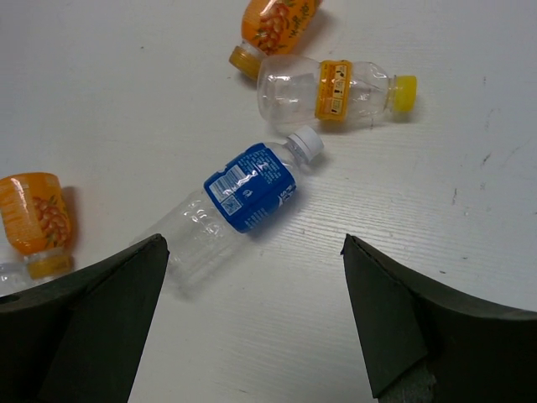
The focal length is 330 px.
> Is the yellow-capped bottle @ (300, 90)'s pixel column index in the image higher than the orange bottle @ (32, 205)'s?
yes
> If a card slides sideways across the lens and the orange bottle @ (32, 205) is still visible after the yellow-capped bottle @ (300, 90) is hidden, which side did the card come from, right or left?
right
